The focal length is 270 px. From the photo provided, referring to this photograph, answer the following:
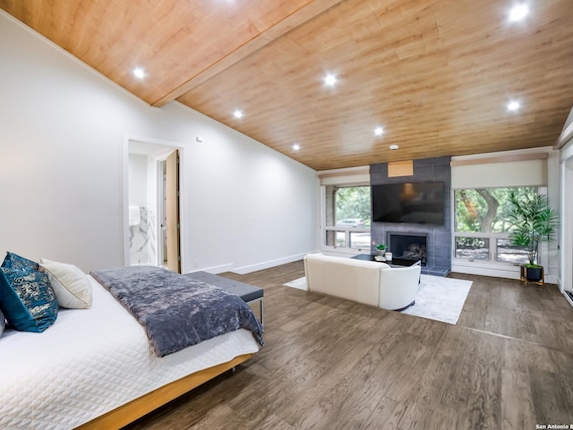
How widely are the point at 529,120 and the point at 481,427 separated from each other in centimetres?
416

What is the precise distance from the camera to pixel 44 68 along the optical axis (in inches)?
140

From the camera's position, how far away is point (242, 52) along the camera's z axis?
9.75ft

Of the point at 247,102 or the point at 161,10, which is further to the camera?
the point at 247,102

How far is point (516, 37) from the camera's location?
96.9 inches

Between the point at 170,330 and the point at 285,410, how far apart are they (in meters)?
0.89

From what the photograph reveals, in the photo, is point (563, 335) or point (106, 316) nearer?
point (106, 316)

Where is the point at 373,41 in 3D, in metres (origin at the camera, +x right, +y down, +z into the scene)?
(0.90, -1.79, 2.78)

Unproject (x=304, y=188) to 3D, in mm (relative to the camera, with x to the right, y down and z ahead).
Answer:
(504, -701, 7304)

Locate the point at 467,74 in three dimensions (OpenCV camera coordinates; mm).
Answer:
(2065, -1603, 3009)

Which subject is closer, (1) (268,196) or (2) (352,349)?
(2) (352,349)

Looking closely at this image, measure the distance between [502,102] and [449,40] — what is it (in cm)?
147

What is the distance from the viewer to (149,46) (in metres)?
3.21

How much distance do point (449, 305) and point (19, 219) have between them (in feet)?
18.0

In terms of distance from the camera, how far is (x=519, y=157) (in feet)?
15.6

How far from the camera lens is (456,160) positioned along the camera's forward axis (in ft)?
17.7

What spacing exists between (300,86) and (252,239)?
3.27m

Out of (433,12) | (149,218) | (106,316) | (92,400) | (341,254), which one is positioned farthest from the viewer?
(341,254)

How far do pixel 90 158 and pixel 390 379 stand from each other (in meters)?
4.42

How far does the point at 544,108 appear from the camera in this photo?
3453 millimetres

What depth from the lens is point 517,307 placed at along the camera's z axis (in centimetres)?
347

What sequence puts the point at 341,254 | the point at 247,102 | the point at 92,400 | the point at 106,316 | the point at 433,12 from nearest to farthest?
the point at 92,400 → the point at 106,316 → the point at 433,12 → the point at 247,102 → the point at 341,254

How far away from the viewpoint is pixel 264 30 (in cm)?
260
